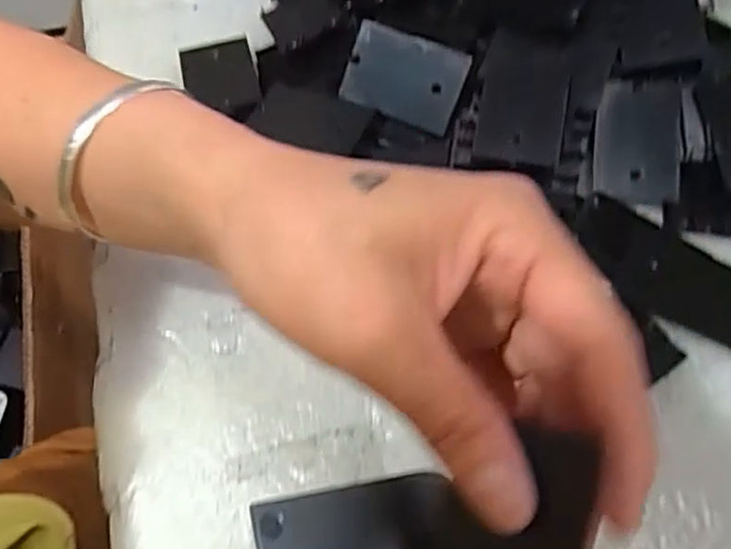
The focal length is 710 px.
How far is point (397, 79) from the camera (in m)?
0.326
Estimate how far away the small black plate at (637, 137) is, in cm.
31.3
